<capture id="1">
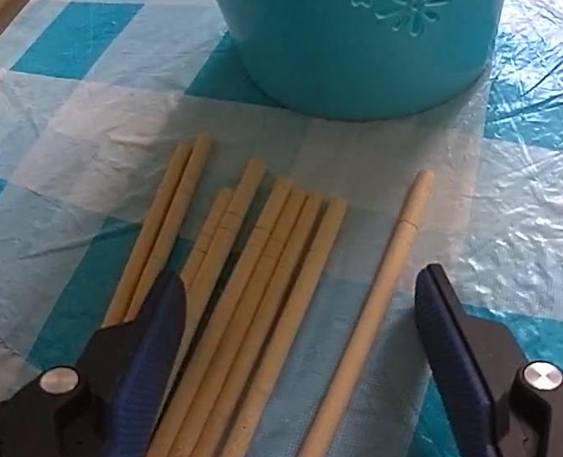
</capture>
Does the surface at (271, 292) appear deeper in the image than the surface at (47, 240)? no
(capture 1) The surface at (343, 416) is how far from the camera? 0.115 m
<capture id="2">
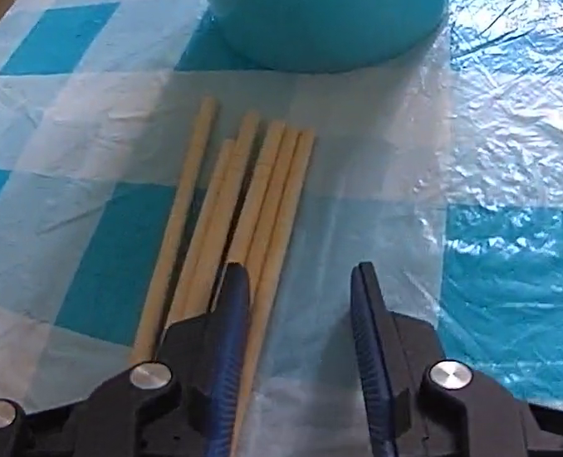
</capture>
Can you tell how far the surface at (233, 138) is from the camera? 0.173 m
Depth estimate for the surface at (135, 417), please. 0.073 m
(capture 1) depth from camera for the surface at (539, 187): 0.136 m
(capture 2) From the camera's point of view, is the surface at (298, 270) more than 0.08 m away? yes
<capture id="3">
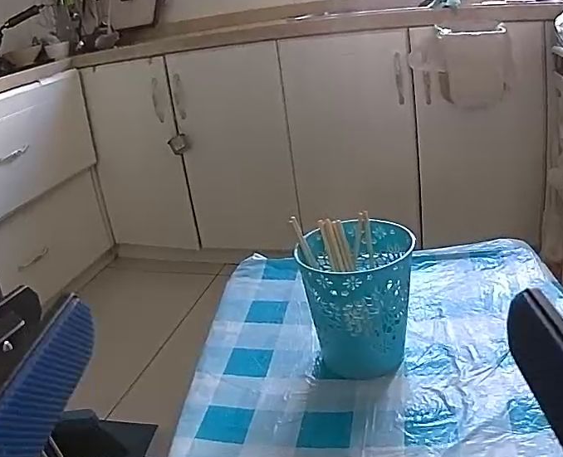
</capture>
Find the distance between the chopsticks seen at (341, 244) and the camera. 0.606 m
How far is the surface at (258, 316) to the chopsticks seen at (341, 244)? 0.194 m
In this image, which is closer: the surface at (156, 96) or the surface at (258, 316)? the surface at (258, 316)
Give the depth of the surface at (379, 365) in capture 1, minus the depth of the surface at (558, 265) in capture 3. -1.059 m
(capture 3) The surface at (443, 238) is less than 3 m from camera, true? yes
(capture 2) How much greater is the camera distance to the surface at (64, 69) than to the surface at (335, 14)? 0.063 m
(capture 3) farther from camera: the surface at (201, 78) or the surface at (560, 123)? the surface at (201, 78)
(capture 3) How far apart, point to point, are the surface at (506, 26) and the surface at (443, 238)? 0.637 m
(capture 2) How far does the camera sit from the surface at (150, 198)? 0.166 m
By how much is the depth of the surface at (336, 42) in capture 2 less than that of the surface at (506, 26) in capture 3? 0.978 m
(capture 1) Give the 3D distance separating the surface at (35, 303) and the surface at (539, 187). 0.159 m
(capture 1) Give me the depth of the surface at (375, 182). 0.150 m
